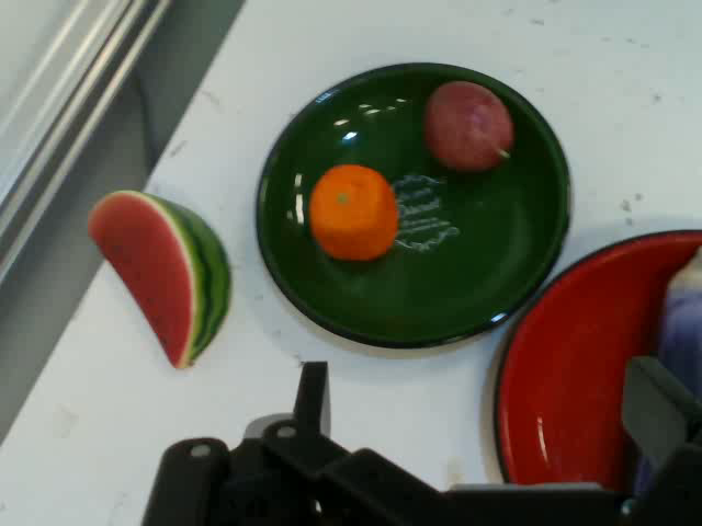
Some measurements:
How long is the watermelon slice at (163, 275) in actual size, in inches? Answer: ~4.9 inches.
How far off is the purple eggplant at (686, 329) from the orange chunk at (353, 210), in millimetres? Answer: ~217 millimetres.
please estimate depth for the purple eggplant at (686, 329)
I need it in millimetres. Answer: ~395 millimetres.
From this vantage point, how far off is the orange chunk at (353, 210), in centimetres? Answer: ~45.1 centimetres.
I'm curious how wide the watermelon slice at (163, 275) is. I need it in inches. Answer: ~3.0 inches.
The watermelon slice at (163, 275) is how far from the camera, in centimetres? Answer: ~47.1 centimetres.
